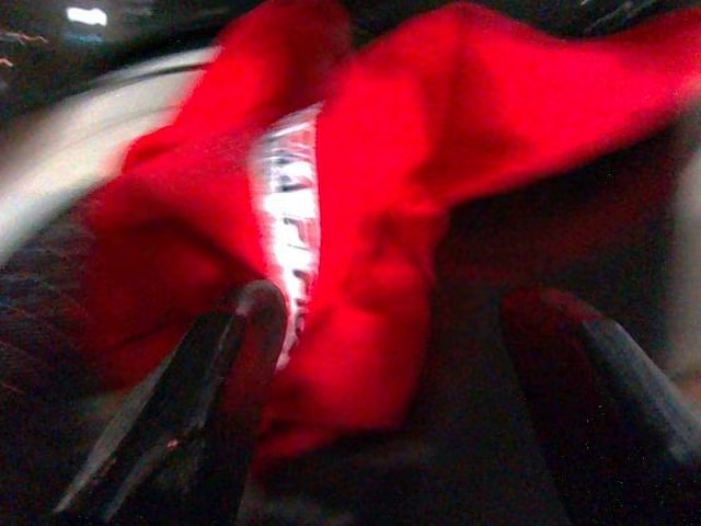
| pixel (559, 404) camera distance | 7.5cm |
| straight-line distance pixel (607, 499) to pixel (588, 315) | 2.8cm |
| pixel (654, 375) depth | 6.4cm |
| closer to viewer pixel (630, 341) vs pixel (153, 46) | pixel (630, 341) |
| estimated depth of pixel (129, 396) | 6.1cm |
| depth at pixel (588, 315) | 7.5cm |
